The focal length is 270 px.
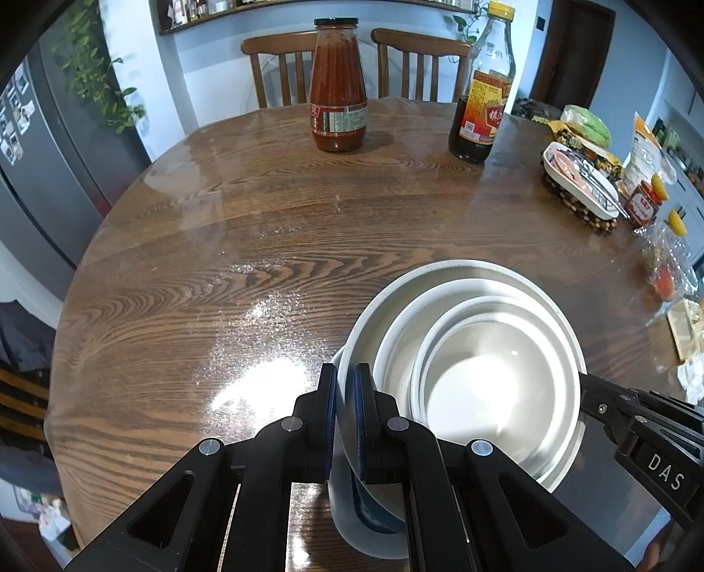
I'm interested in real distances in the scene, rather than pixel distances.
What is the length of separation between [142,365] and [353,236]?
0.735 feet

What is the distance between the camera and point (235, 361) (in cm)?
18.5

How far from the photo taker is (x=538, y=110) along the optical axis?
1.567 metres

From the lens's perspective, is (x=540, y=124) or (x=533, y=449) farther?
(x=540, y=124)

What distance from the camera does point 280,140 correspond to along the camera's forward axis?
341mm

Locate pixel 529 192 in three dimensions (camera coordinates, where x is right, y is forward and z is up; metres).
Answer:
(0.249, 0.294, 0.150)

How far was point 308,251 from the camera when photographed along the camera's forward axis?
234mm

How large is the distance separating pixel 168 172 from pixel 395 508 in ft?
1.564

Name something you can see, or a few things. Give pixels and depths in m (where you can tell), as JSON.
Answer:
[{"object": "white tray", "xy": [577, 183]}, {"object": "red sauce jar", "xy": [338, 88], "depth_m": 0.238}, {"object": "dark vinegar bottle", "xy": [482, 93], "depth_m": 0.221}, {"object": "round wooden worktop", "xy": [264, 247], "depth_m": 0.237}]

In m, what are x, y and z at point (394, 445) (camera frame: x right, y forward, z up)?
(0.013, 0.072, -0.043)

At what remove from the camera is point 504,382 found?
133 millimetres

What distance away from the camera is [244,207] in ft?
0.869

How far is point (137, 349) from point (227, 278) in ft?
0.357

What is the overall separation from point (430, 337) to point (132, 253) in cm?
32.5

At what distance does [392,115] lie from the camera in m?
0.385

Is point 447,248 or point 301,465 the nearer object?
point 301,465

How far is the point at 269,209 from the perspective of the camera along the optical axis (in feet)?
0.859

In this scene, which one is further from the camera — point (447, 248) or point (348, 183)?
point (348, 183)
